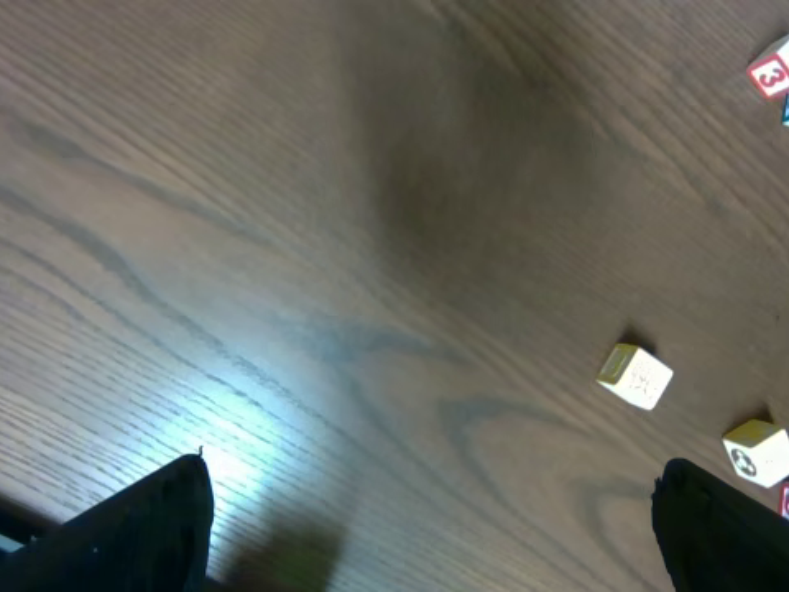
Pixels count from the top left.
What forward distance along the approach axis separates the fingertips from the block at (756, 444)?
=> Roughly 21 centimetres.
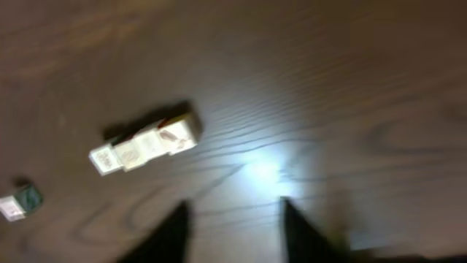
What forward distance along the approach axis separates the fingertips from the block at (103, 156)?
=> Roughly 15 centimetres.
